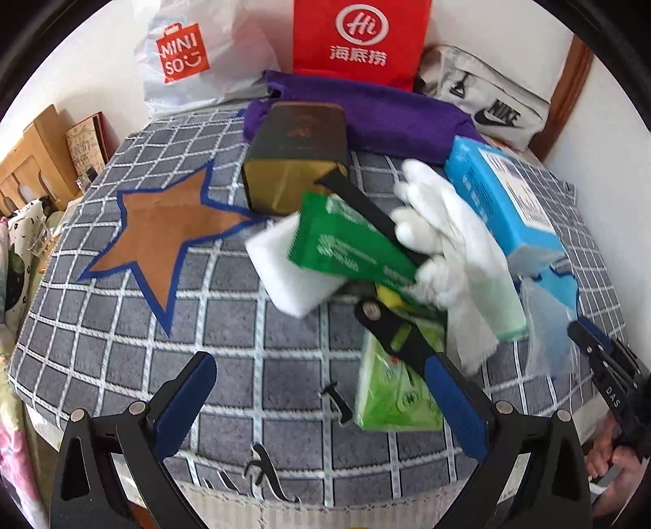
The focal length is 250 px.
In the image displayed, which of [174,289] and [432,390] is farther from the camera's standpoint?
[174,289]

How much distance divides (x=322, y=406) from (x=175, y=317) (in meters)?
0.120

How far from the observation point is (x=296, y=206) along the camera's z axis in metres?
0.203

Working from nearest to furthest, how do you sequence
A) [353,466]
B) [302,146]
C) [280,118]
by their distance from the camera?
[353,466]
[302,146]
[280,118]

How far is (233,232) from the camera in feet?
0.655

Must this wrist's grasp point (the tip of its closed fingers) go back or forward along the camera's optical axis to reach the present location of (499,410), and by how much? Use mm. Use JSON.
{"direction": "back", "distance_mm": 70}

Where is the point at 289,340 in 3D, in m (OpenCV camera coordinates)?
(-0.021, 0.038, 0.160)

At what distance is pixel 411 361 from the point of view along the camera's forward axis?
0.129 m

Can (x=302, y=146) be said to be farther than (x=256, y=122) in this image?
No

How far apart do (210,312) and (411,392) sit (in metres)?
0.140

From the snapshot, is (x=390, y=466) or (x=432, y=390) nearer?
(x=432, y=390)

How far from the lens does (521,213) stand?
170 mm

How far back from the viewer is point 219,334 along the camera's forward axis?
0.158 m

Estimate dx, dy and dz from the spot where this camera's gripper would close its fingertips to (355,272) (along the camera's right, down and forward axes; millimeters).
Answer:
(19, -40, 4)

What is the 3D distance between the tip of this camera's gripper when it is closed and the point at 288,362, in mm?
36

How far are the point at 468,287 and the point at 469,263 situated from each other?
1.6 cm

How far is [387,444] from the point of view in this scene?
0.134 metres

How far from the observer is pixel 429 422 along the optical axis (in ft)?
0.396

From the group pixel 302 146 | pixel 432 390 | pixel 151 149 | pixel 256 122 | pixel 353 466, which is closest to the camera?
pixel 432 390

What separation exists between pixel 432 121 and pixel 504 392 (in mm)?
422

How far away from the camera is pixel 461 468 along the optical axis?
0.121 m

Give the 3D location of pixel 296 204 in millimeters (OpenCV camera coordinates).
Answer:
(-21, -65, 200)

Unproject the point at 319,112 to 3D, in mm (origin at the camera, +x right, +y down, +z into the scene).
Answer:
(-2, -164, 200)

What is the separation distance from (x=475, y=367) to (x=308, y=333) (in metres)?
0.120

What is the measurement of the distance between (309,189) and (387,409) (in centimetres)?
16.2

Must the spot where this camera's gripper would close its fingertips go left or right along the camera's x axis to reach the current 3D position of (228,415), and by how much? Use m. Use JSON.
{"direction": "left", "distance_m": 0.059}

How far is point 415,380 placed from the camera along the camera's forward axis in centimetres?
12.6
